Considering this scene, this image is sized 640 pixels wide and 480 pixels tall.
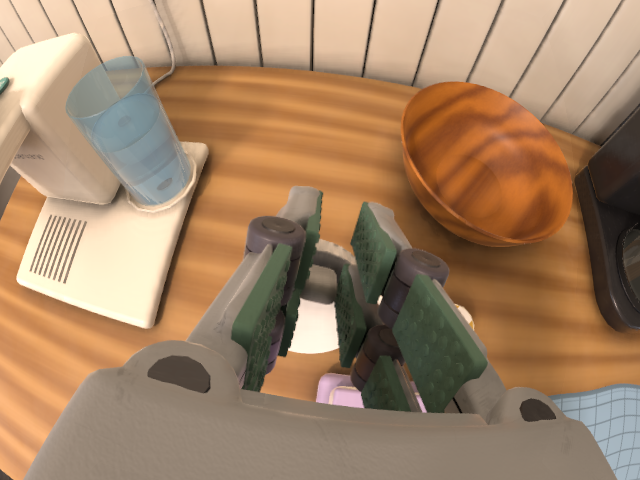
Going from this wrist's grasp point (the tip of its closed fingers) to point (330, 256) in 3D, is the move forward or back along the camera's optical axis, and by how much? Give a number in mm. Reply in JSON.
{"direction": "forward", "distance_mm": 33}

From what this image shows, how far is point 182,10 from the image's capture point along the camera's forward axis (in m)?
0.374

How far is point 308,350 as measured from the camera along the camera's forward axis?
18.6cm

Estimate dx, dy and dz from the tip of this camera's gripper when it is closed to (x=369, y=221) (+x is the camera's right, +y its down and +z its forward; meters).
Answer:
(0.015, -0.018, -0.009)

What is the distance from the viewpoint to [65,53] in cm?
20.1

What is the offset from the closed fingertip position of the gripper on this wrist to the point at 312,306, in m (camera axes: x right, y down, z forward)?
(-0.008, 0.024, 0.045)

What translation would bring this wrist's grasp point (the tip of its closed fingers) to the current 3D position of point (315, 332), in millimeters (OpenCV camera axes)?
(-6, 41, 52)

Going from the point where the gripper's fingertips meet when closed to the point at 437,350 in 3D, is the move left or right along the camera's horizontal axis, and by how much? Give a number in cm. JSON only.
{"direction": "right", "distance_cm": 2.3}

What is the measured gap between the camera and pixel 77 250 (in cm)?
31.3

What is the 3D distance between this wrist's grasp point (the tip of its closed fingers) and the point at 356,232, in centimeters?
2.0

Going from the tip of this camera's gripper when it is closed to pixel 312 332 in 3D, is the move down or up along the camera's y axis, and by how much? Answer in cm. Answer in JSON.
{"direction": "down", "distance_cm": 4.1}

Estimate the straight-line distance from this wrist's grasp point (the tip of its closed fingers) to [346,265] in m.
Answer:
0.019

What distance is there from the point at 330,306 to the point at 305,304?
1.3 centimetres

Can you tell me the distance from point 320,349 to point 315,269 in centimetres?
5.8

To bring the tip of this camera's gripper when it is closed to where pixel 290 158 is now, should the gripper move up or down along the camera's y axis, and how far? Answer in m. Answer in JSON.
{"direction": "up", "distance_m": 0.110}

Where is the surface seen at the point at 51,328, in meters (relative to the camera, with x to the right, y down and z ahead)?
(-0.324, 0.107, 0.294)

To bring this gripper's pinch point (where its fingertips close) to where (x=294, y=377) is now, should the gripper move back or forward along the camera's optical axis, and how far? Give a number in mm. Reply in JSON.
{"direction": "forward", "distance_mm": 166}

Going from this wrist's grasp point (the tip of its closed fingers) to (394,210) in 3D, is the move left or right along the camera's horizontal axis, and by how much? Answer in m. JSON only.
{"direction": "right", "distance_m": 0.081}

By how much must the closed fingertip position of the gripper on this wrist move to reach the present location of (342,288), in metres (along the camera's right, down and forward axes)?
(0.006, 0.009, 0.009)

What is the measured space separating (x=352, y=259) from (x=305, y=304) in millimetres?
35
